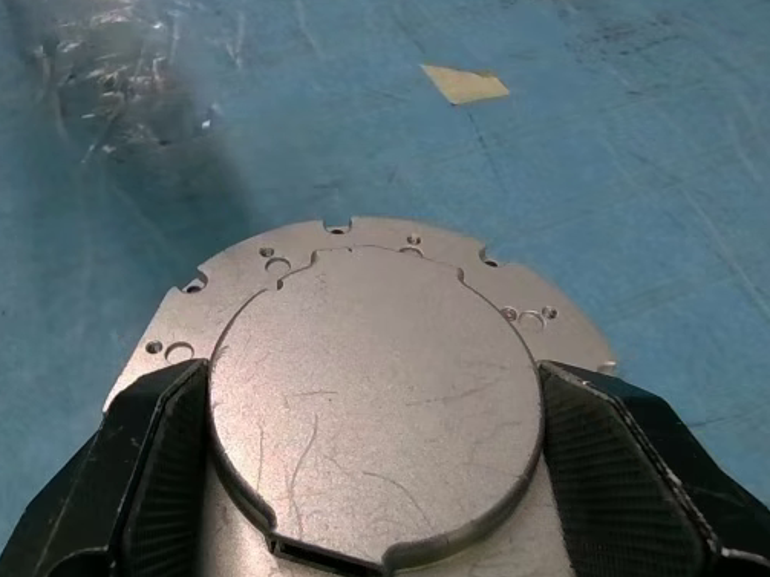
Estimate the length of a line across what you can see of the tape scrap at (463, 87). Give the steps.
Real span ≈ 2.9 cm
Opposite edges: (433, 83), (509, 93)
Apparent span = √((509 − 433)² + (93 − 83)²) = 77 px
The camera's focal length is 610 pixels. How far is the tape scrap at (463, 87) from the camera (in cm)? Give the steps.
Distance from the camera = focal length × real span ÷ apparent span = 610 × 2.9 ÷ 77 = 23.0 cm
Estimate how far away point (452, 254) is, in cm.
12.3
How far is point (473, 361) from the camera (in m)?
0.099
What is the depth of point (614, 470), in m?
0.076
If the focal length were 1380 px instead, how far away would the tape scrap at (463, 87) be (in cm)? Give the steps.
Distance from the camera = focal length × real span ÷ apparent span = 1380 × 2.9 ÷ 77 = 52.0 cm
